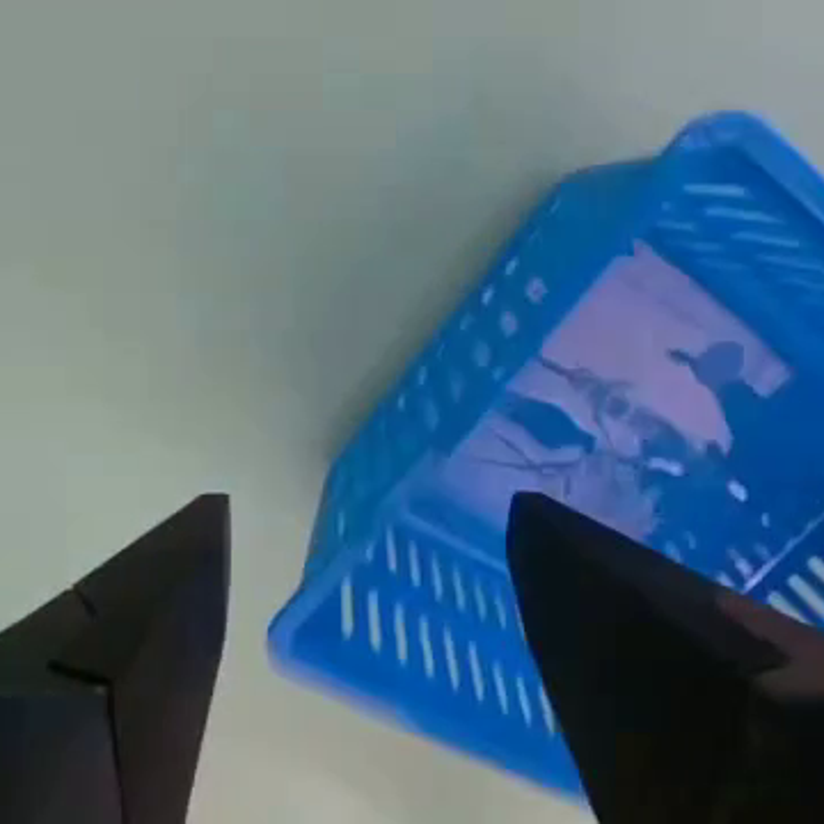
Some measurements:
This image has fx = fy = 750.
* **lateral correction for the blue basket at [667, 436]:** right
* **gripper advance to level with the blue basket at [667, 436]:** 2.6 inches
